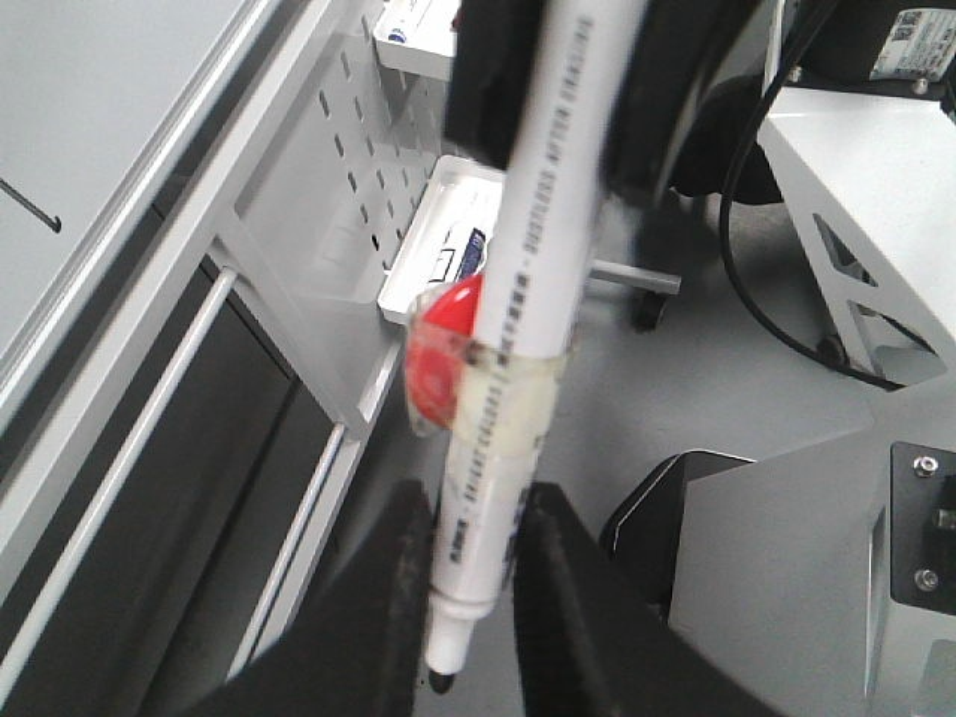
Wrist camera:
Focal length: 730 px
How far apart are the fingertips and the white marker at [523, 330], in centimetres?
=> 4.3
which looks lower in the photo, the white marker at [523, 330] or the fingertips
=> the fingertips
